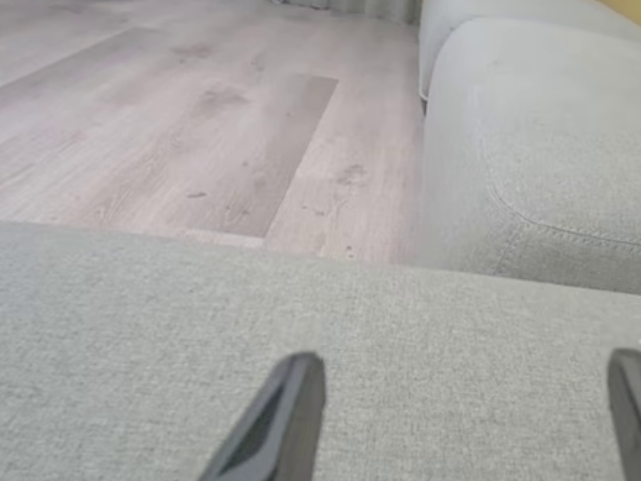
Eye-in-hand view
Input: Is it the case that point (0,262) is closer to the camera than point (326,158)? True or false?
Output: True.
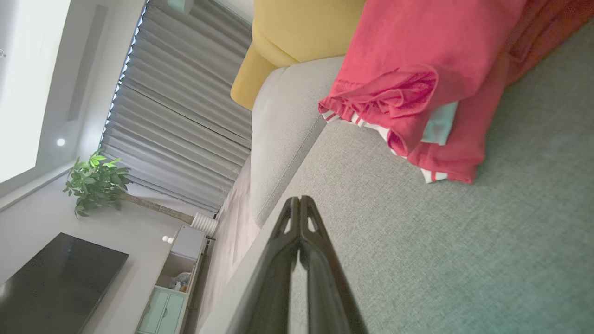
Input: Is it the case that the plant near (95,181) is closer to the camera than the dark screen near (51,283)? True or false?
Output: False.
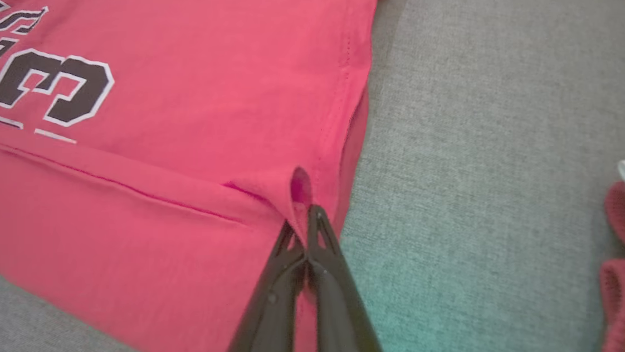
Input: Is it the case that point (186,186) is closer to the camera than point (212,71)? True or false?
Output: True.
